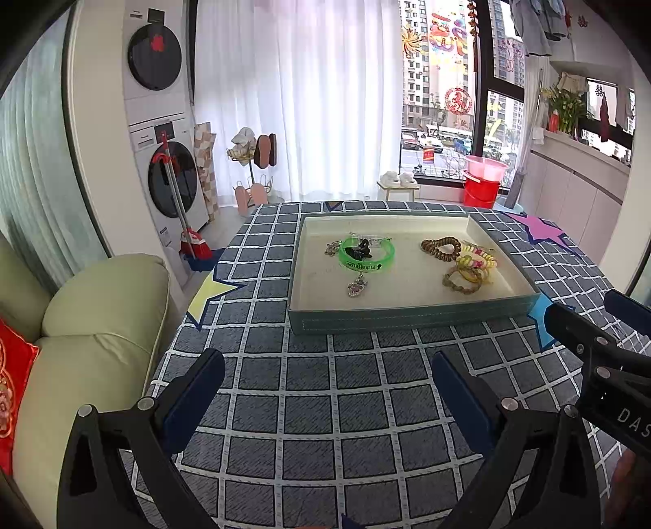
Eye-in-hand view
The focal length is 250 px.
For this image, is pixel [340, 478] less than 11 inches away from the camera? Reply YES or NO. YES
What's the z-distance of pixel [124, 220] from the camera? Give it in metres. Close to 0.666 metres.
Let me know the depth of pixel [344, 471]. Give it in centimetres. I'd say 13.8 centimetres.
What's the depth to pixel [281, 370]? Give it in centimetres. Somewhere near 21.0 centimetres.
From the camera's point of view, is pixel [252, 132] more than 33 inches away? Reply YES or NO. YES
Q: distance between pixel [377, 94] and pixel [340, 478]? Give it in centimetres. It comes to 191.4 centimetres.
